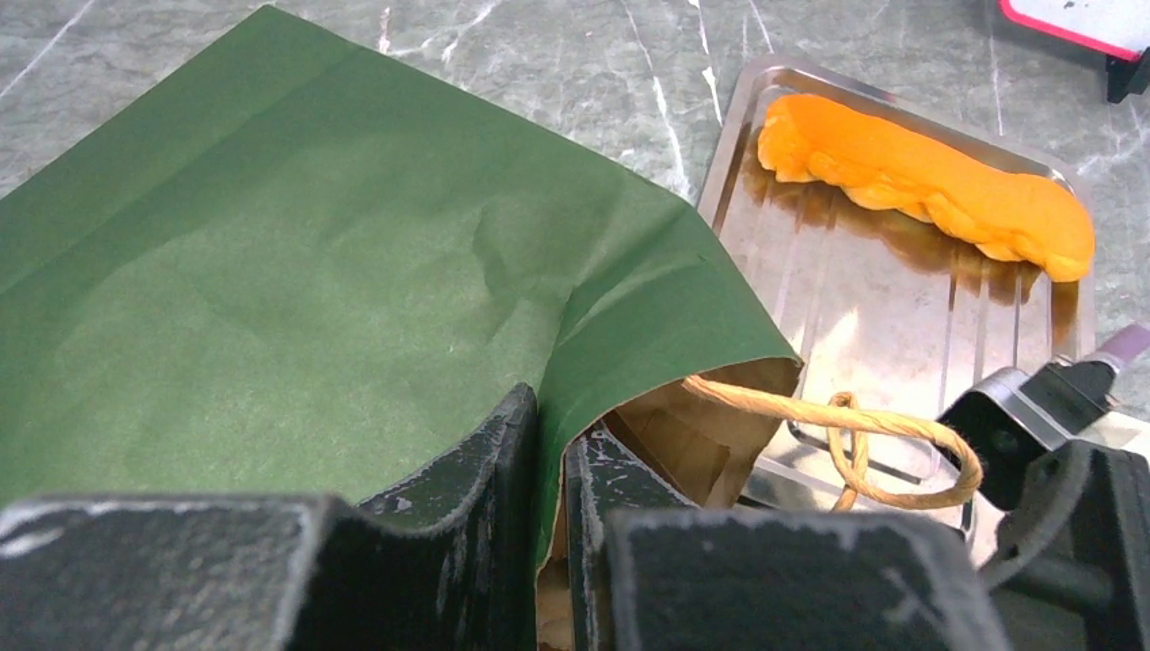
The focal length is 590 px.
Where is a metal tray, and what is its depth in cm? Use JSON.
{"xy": [903, 315], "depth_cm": 35.7}
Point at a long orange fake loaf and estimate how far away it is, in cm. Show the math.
Location: (1008, 210)
Edges: (764, 126), (1093, 245)
Span in pixels = sqrt((1093 - 764)^2 + (245 - 126)^2) = 350 px
Actual span: about 21.5 cm
Depth = focal length * actual span / span in pixels = 590 * 21.5 / 350 = 36.2 cm
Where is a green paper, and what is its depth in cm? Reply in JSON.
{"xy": [318, 251], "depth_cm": 27.1}
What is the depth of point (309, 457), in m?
0.24
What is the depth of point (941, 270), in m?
0.37
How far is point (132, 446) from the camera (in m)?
0.23
